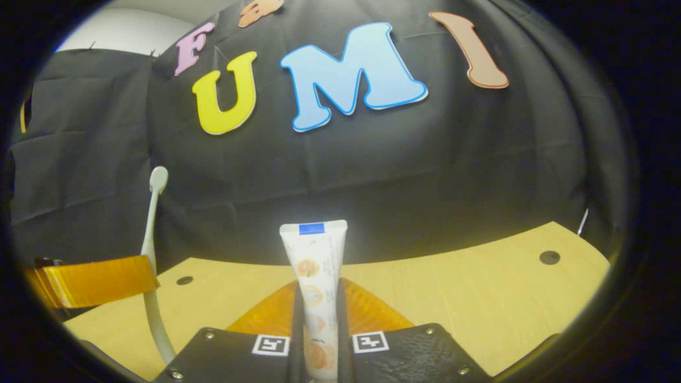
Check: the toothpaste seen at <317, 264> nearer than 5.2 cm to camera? No
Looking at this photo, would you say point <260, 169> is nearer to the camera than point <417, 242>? No
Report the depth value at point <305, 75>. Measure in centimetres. 45.1
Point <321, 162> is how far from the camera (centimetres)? 47.2
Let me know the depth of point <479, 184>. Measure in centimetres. 38.3
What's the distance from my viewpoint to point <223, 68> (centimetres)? 52.1
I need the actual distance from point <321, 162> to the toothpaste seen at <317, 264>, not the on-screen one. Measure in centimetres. 37.5
